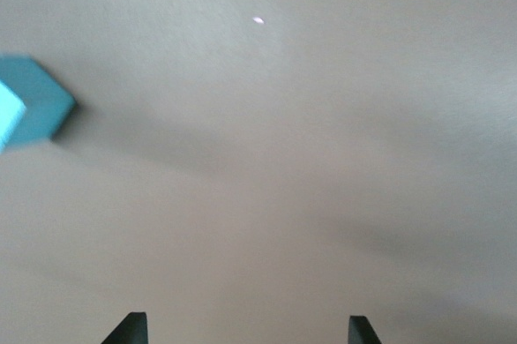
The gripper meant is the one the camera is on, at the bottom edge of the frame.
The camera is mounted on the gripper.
* **the light blue cube ahead of fingertips along the tool axis:** 0.135 m
* **left-right and up-down from the gripper axis to the light blue cube:** left: 0.196 m and up: 0.135 m
